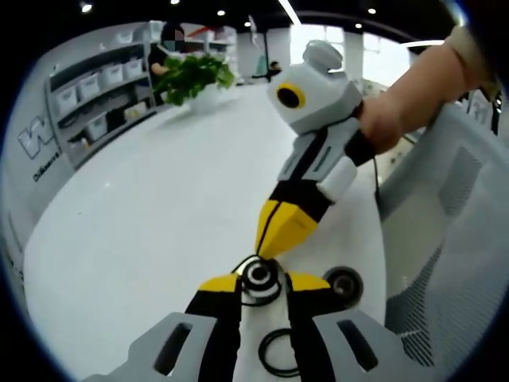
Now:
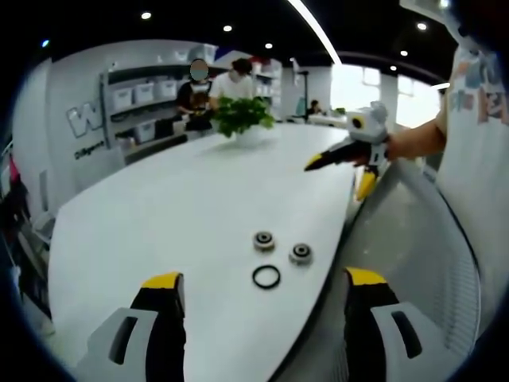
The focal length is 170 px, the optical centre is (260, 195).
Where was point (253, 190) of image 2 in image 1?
[217, 167]
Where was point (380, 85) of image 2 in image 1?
[344, 43]
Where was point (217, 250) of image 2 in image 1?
[175, 305]
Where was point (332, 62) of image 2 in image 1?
[291, 23]
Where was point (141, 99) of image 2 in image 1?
[86, 95]
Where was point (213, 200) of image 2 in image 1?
[158, 198]
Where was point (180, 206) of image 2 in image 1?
[116, 218]
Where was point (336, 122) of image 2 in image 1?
hidden
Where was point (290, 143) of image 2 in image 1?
[257, 100]
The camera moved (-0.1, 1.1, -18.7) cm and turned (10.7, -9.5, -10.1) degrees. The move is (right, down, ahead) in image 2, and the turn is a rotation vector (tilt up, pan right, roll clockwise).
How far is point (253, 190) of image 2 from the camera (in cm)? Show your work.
In image 1: (217, 167)
Lens distortion: small
Without the rotation = (217, 167) rotated by (-10.7, 9.5, 10.1) degrees = (249, 195)
Disparity in y = 195 - 190 = 5 px, too small to triangulate
Depth ≈ 50.1 cm
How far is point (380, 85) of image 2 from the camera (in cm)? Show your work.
In image 1: (344, 43)
Lens distortion: too large to triangulate
Depth ≈ 318.2 cm
